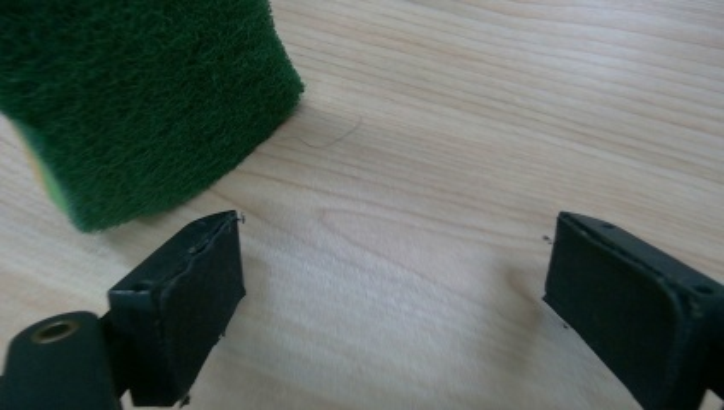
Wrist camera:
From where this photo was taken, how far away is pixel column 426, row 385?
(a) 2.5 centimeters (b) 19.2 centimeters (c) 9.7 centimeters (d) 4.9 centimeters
(c) 9.7 centimeters
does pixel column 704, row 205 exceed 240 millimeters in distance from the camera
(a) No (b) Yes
(a) No
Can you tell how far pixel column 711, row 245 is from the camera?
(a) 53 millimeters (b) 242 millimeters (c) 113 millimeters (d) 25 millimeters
(c) 113 millimeters
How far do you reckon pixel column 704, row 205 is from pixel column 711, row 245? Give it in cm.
1.3 centimeters.
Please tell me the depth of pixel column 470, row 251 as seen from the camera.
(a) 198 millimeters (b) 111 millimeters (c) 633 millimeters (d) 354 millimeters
(b) 111 millimeters
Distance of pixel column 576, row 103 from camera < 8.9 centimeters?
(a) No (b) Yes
(a) No
